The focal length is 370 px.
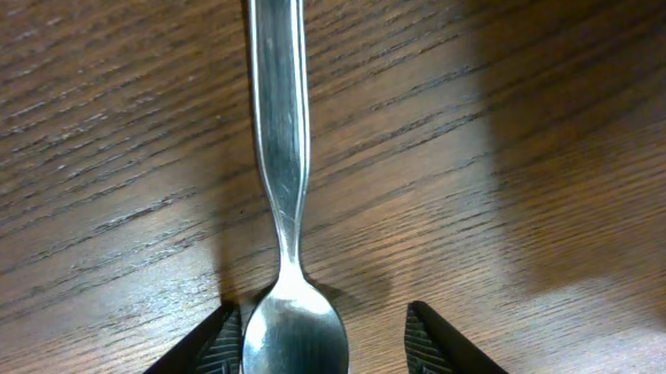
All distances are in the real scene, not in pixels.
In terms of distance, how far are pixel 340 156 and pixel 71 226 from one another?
5.9 centimetres

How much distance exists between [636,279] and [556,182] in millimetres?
52

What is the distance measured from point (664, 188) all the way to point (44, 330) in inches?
6.28

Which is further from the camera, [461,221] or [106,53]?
[461,221]

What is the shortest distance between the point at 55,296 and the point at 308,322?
2.39 inches

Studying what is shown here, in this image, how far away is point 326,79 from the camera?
69 mm

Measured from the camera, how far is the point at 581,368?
13.2 centimetres

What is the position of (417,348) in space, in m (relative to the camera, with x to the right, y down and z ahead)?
(0.019, 0.036, 0.084)

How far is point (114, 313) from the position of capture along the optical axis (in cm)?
9.1

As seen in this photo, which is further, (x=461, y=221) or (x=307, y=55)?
(x=461, y=221)

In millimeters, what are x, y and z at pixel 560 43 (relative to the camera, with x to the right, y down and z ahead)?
(43, -28, 72)

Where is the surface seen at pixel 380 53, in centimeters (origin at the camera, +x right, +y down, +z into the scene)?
(0.9, -2.4, 6.8)

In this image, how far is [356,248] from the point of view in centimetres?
9.0

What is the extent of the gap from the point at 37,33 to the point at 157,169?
0.096 ft

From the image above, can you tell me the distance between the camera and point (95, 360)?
9.9cm

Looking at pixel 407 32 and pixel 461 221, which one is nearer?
pixel 407 32

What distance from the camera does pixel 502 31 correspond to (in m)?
0.07

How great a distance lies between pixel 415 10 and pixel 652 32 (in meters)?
0.05

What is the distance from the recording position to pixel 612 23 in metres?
0.07

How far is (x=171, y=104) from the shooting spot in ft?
0.23

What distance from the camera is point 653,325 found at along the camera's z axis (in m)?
0.12
